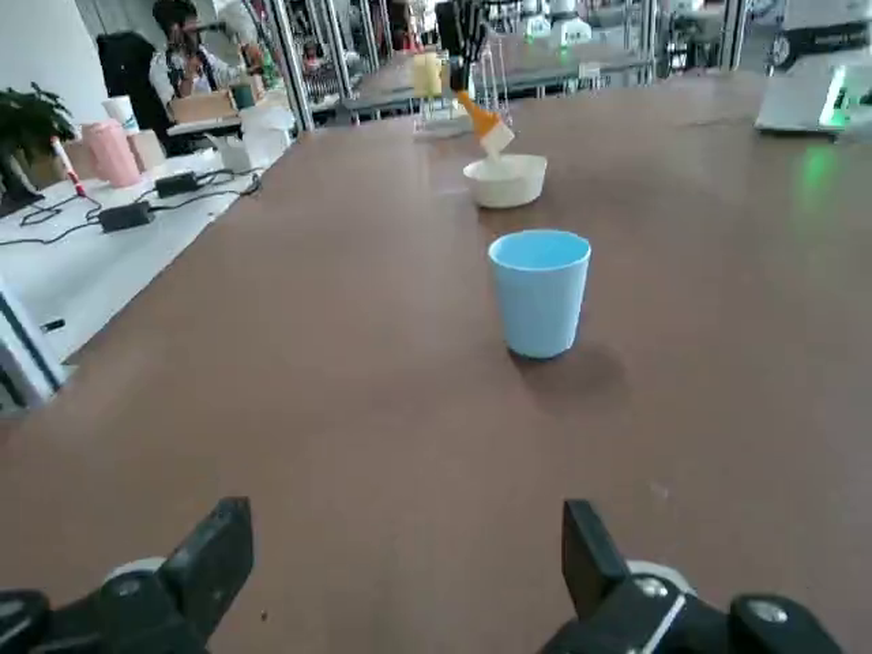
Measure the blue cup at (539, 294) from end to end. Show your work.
Actual span ≈ 10.1 cm
Edge pixels: (539, 230), (539, 357)
Apparent span = 357 - 230 = 127 px
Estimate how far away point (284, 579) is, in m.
0.289
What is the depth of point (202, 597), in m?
0.112
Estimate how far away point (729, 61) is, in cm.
142.1
